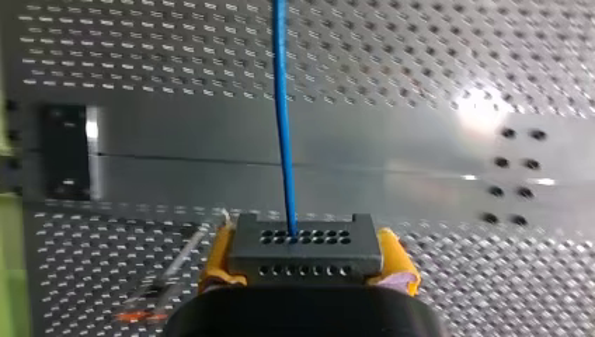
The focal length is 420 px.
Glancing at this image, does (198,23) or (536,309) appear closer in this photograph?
(198,23)

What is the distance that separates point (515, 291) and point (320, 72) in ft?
1.033

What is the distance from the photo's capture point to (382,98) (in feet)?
1.361

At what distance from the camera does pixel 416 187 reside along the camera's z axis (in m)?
0.436

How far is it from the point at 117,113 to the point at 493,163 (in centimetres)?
38.2

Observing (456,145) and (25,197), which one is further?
(25,197)

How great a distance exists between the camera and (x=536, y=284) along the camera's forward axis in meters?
0.458

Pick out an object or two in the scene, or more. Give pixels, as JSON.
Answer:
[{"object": "thin blue cable", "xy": [282, 104]}]

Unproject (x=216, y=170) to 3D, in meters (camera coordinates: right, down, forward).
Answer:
(-0.086, -0.010, 0.439)

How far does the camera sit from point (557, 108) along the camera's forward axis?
1.356 feet

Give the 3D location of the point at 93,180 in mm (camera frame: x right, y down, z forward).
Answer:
(-215, 0, 443)

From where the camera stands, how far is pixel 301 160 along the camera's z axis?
0.433 m

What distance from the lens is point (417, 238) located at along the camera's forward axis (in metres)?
0.450

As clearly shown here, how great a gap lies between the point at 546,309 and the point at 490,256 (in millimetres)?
92

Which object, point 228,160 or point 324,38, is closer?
point 324,38

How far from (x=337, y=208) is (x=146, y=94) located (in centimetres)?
22.5

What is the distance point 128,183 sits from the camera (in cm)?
44.5

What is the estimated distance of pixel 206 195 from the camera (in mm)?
446
